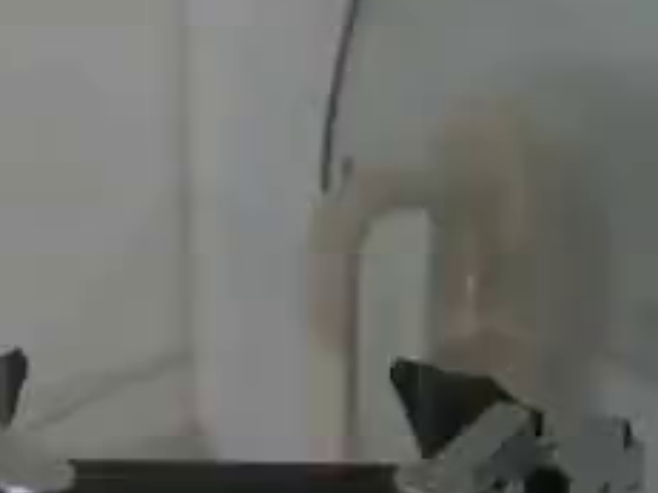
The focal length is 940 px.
the spot at pixel (64, 434) range from camera (centimeters):
59.8
more distant: the spot at pixel (405, 169) or the spot at pixel (323, 394):
spot at pixel (323, 394)
far object the spot at pixel (58, 106) vs the spot at pixel (243, 480):
spot at pixel (58, 106)
nearer of the spot at pixel (109, 294) and the spot at pixel (579, 280):
spot at pixel (579, 280)
